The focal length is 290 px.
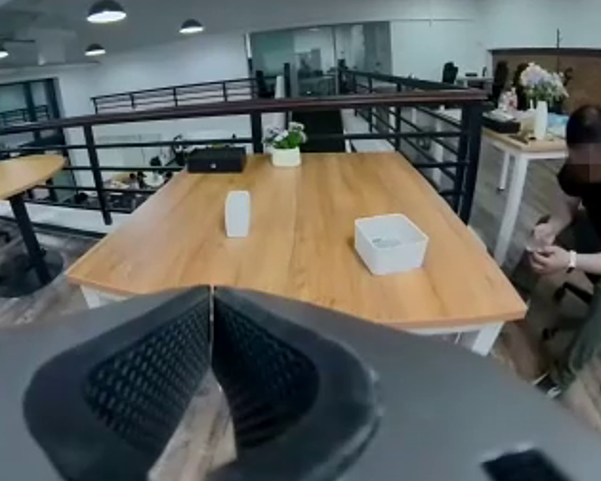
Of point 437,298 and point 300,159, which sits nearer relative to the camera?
point 437,298

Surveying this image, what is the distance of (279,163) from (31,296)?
1.780m

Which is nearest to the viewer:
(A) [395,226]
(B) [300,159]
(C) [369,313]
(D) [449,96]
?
(C) [369,313]

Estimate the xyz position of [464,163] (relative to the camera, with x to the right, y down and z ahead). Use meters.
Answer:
(1.010, -0.405, 1.697)

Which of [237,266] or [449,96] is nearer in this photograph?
[237,266]

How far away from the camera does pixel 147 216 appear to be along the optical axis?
84.3 cm

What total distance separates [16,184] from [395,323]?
5.717 ft

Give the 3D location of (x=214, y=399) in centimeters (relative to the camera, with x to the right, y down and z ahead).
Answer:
(-32.5, 70.1, 120.9)

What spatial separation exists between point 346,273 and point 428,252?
0.215 metres

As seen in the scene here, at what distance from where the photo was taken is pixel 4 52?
2494 millimetres

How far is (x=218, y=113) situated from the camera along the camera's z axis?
1487 millimetres

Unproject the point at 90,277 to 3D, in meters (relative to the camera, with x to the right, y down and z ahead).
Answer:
(-0.481, 0.119, 0.585)

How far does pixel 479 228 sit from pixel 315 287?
83.38 inches

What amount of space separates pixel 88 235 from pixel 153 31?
19.018ft

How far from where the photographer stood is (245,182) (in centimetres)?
108.6

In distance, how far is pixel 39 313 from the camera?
1.321 metres

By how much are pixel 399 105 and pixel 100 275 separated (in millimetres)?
1576

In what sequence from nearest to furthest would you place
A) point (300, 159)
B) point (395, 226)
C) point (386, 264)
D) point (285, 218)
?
point (386, 264) → point (395, 226) → point (285, 218) → point (300, 159)

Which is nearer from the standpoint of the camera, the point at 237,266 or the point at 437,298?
the point at 437,298

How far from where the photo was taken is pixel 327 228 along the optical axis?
81.6cm

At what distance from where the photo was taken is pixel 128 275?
0.610m

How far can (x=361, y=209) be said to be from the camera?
2.982 ft

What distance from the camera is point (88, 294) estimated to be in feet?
2.072
